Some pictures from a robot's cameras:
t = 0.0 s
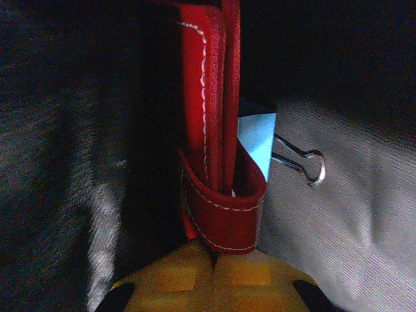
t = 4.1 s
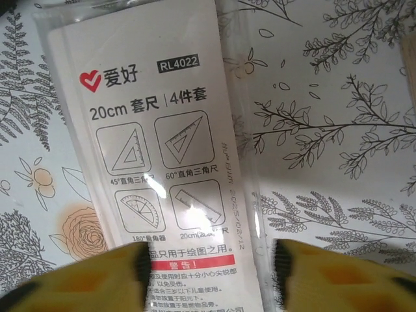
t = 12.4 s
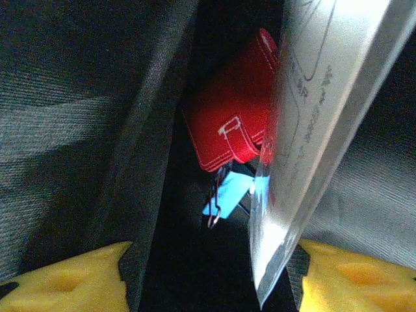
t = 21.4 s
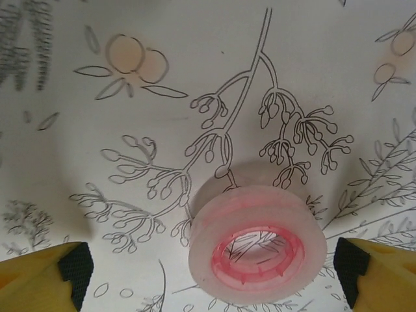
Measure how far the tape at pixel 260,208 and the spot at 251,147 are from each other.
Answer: 2.1cm.
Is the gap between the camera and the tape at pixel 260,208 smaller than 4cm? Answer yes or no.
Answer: No.
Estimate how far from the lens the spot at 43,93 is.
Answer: 7.5cm.
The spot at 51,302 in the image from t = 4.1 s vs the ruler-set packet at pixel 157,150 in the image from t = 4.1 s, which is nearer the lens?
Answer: The spot at 51,302 in the image from t = 4.1 s.
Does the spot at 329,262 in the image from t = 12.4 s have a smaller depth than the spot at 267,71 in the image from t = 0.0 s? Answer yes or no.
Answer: Yes.
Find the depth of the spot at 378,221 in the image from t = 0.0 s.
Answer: 15.0cm.
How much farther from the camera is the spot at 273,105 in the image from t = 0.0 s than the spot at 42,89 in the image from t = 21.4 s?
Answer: 10.9cm.
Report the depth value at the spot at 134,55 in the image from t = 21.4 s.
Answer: 7.2cm.
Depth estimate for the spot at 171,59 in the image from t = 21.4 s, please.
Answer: 7.2cm.
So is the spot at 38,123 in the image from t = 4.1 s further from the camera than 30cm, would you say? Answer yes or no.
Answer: No.
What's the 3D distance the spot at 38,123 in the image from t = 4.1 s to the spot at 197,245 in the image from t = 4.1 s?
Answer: 10.2cm.
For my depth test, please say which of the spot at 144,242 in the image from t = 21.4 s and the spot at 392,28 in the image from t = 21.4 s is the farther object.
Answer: The spot at 144,242 in the image from t = 21.4 s.
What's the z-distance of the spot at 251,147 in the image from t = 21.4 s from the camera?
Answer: 8.5cm.
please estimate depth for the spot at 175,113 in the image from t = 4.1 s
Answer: 11.9cm.
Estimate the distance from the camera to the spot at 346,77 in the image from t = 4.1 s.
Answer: 10.8cm.
